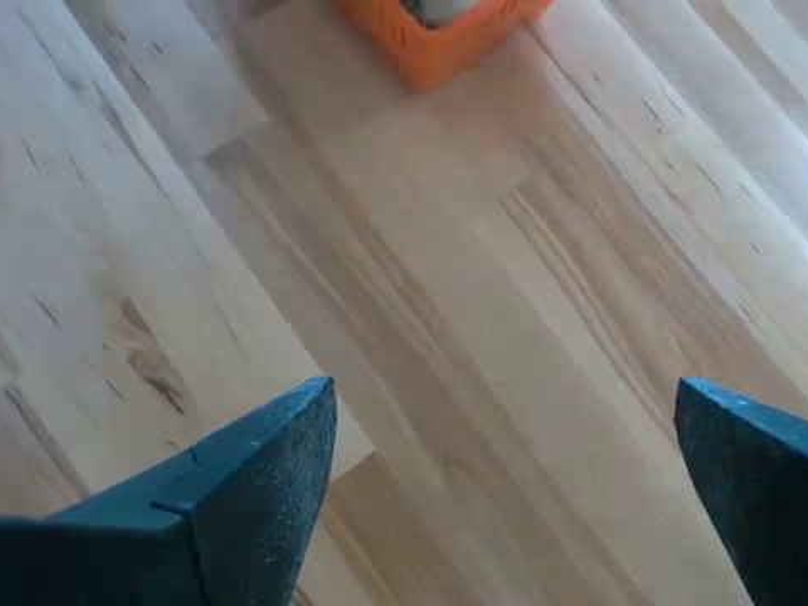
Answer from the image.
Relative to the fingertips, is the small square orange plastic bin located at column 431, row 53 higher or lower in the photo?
Higher.
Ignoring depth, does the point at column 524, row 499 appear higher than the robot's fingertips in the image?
No.
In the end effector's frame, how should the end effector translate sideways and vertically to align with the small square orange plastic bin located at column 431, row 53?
Left 2.3 centimetres, up 7.5 centimetres.
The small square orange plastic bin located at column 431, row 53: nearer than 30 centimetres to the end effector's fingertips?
Yes.
